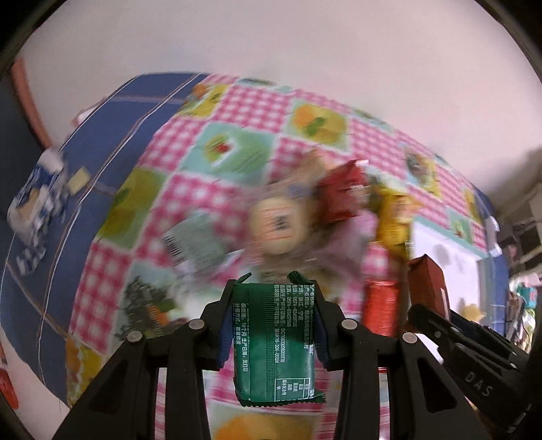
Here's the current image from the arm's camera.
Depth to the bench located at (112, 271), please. ~7.5 in
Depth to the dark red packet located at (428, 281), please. ~5.4 in
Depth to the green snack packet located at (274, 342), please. ~3.5 in
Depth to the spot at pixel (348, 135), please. ~13.4 in
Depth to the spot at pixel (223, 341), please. ~2.9 in
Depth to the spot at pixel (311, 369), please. ~3.4 in
